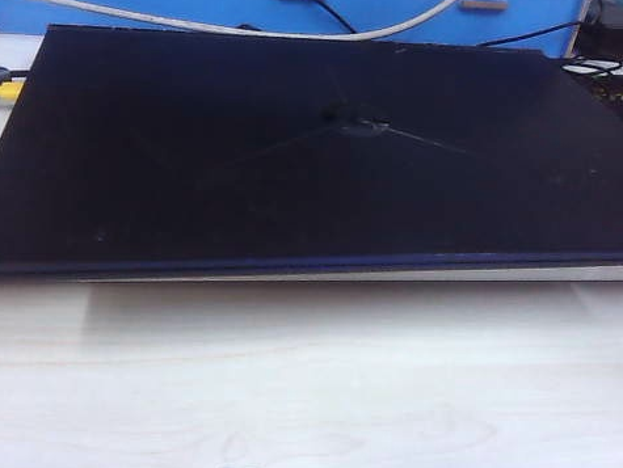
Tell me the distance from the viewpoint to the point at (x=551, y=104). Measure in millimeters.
Around 395 mm
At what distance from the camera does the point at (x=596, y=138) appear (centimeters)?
Around 36 cm
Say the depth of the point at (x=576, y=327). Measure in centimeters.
Around 30 cm
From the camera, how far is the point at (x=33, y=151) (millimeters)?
Around 285 mm
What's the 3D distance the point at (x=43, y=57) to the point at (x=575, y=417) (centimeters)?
Around 36 cm
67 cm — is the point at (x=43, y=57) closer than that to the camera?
Yes
